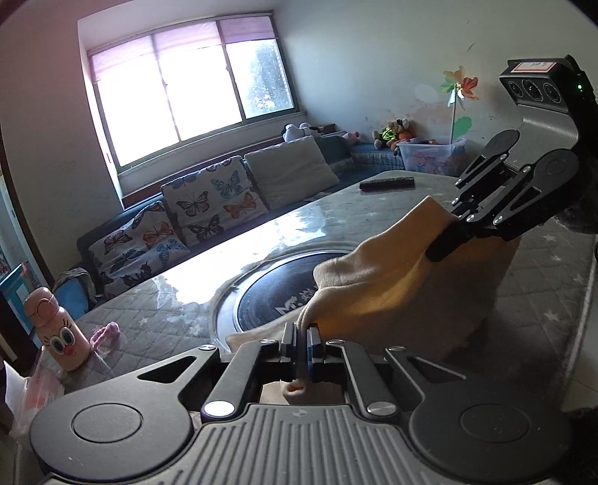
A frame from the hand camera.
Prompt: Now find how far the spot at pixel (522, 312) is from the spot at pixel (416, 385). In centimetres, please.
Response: 29.4 cm

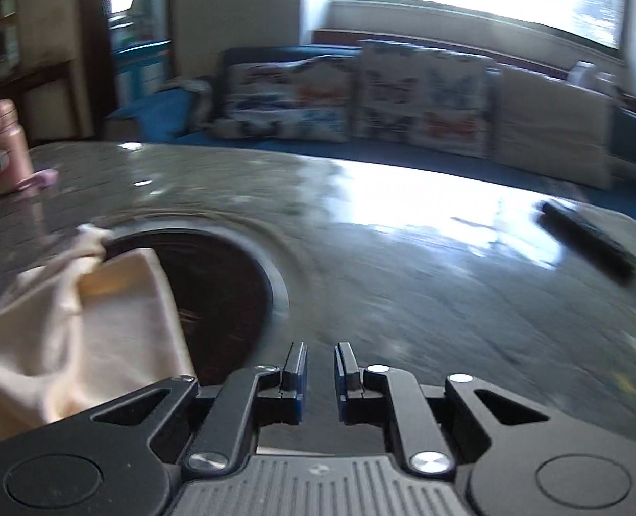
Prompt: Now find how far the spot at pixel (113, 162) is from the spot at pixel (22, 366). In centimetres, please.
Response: 42.2 cm

